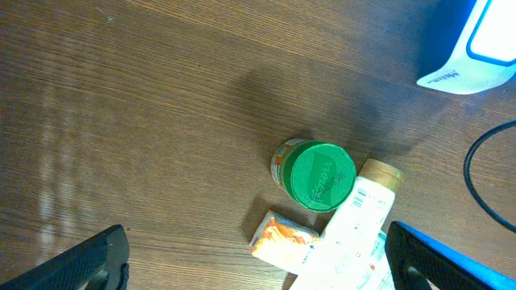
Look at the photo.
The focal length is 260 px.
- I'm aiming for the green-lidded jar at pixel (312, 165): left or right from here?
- I'm going with right.
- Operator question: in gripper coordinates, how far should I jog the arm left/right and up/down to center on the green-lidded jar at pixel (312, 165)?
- It's 0.050 m right and 0.051 m down in the gripper's frame.
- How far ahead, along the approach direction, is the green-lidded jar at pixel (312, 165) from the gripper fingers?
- Around 0.139 m to go.
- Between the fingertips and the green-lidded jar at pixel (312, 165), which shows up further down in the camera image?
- The fingertips are further down in the camera image.
